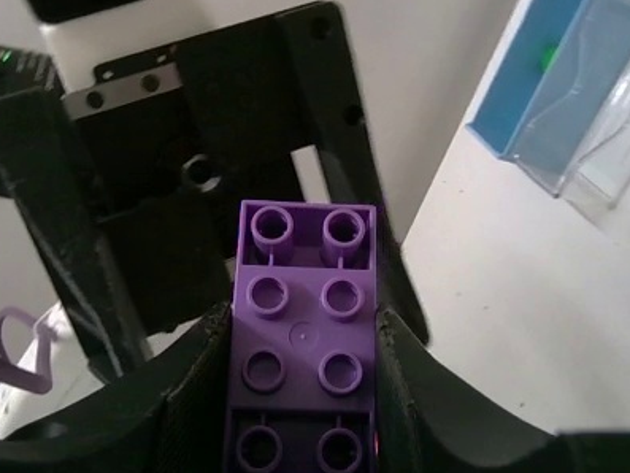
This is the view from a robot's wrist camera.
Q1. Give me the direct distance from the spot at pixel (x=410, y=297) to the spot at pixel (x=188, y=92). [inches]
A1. Roughly 4 inches.

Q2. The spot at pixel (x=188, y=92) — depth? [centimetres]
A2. Roughly 22 centimetres.

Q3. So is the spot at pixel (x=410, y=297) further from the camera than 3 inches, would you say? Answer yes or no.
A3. Yes.

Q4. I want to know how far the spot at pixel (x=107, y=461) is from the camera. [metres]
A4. Roughly 0.06 metres.

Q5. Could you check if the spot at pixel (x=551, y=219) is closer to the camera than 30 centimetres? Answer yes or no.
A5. No.

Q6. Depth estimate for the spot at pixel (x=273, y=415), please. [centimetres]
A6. Roughly 13 centimetres.

